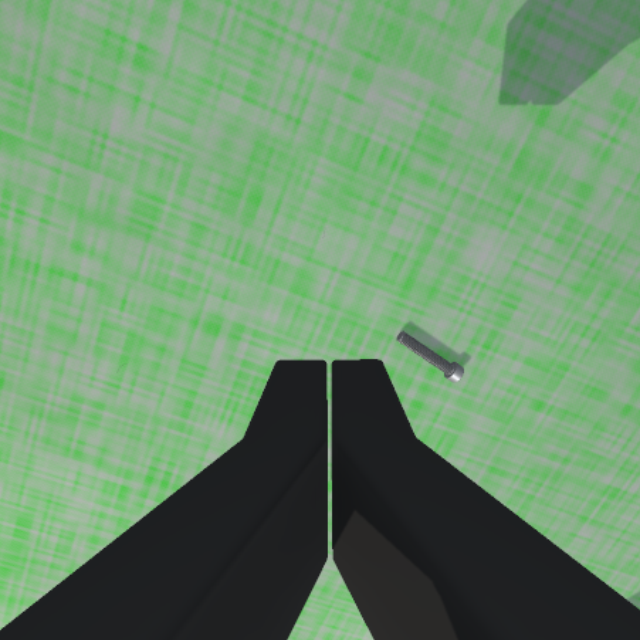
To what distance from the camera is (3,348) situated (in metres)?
0.190

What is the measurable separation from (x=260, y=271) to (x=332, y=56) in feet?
0.266

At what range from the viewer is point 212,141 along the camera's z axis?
0.528ft

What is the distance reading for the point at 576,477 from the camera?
0.693ft

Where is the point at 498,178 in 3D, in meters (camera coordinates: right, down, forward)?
(0.067, -0.053, 0.164)

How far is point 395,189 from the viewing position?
16.6 cm

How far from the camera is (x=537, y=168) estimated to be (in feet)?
0.534

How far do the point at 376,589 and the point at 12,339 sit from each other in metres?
0.189

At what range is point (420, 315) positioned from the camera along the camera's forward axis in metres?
0.184

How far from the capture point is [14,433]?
0.205 meters

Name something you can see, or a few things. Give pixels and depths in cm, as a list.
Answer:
- bolt (432, 356): 18.4 cm

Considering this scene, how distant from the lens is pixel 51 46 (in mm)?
151

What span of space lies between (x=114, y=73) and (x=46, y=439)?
0.504 feet

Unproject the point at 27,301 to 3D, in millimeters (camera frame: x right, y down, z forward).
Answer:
(-115, -8, 183)
